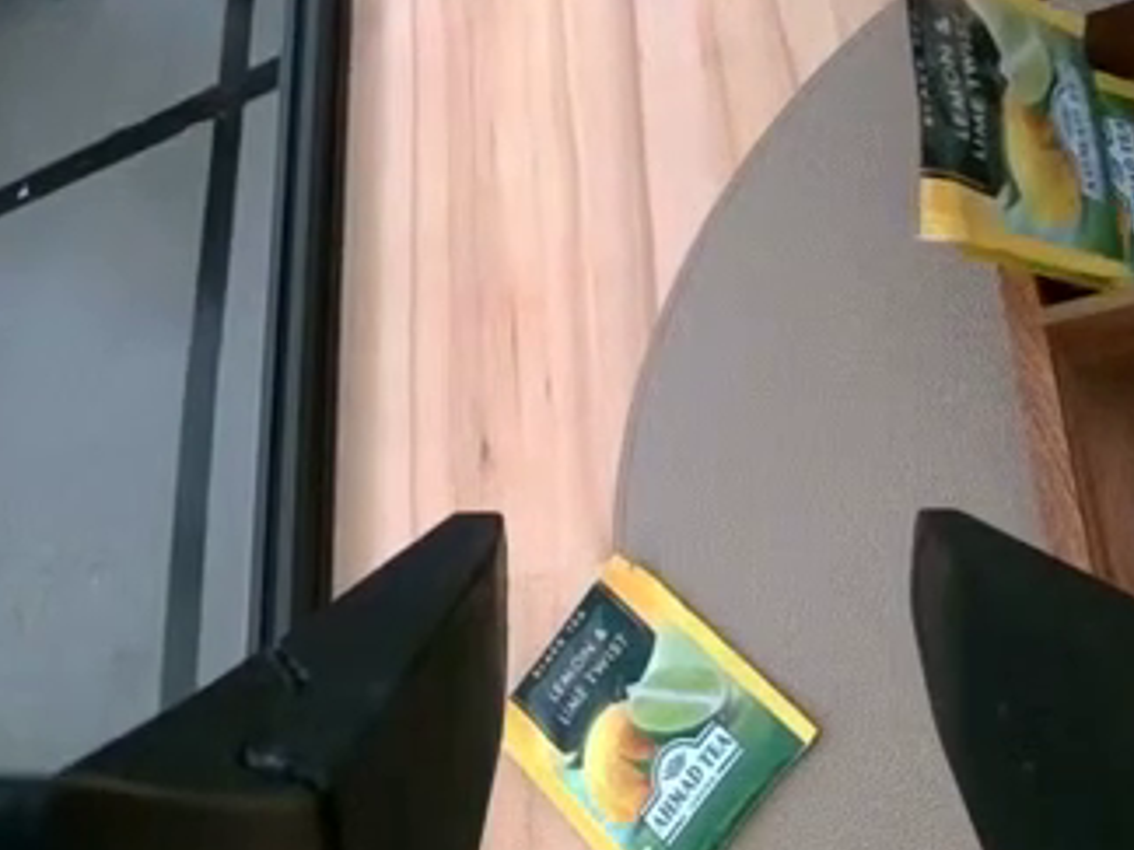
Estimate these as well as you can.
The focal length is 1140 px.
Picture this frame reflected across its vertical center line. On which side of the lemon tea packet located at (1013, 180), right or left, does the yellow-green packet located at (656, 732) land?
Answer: Right
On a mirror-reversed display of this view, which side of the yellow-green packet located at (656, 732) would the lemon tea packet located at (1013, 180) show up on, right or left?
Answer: Left
